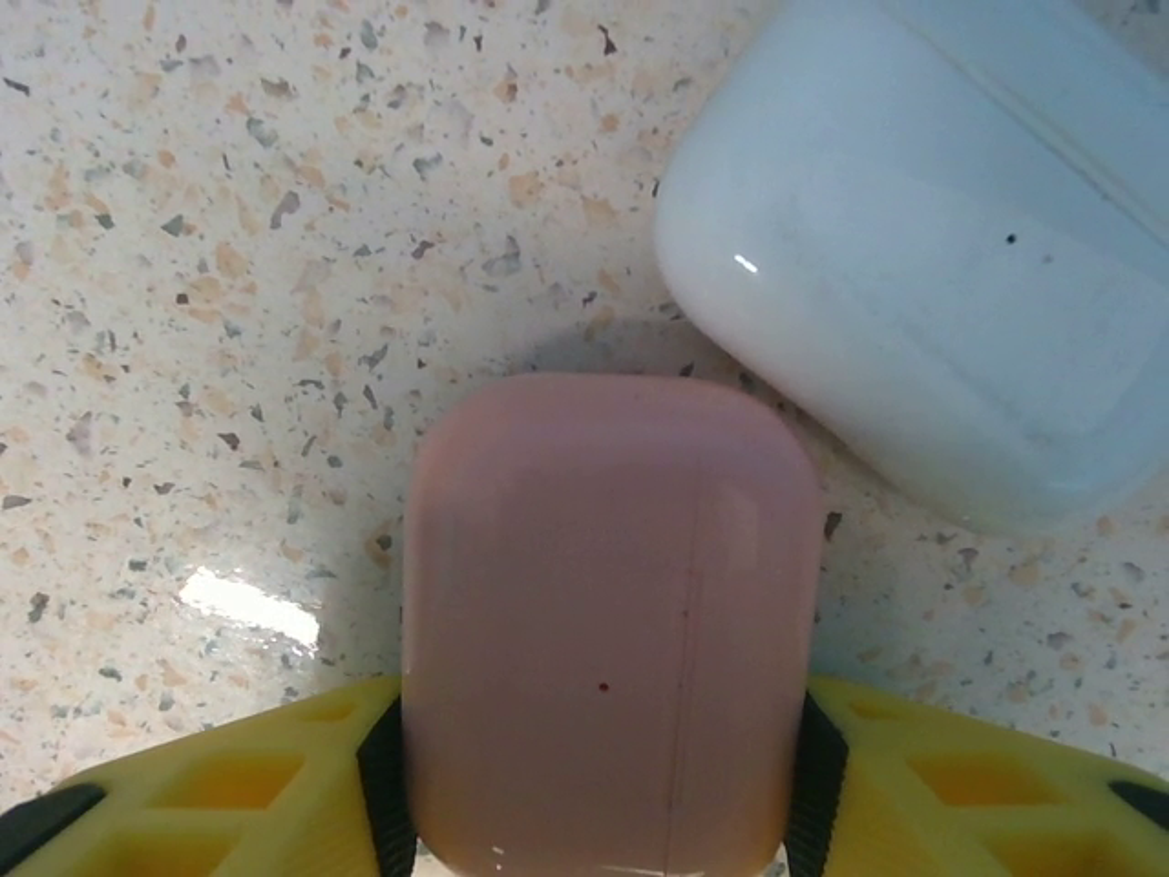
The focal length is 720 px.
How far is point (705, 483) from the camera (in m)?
0.070
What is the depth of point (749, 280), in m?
0.068
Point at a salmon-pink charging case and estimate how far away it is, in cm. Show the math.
Pixel: (614, 530)
Edges: (406, 622), (809, 632)
Span in pixels = sqrt((809 - 406)^2 + (632 - 622)^2) = 403 px
True span ≈ 4.2 cm
Depth = focal length * true span / span in pixels = 720 * 4.2 / 403 = 7.5 cm
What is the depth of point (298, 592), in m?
0.092
